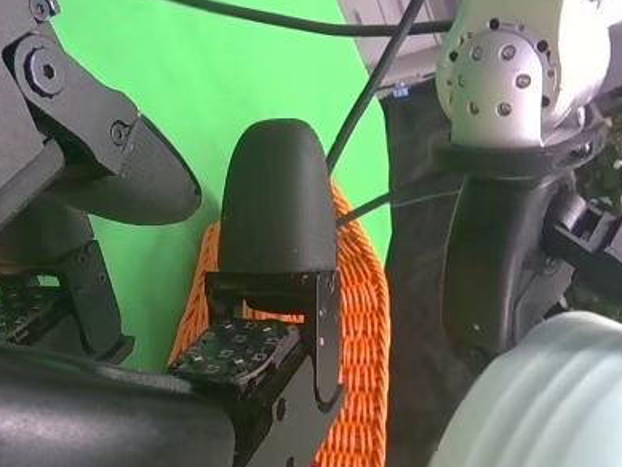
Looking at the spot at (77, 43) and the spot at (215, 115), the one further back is the spot at (215, 115).
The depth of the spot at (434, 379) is 97.1 centimetres.
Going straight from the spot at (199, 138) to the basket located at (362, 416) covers 24.2 centimetres.
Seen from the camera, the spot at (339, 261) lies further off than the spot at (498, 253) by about 24.2 centimetres.
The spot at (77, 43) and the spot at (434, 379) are 77.2 centimetres apart.
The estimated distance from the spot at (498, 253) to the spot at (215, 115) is 28.3 centimetres.
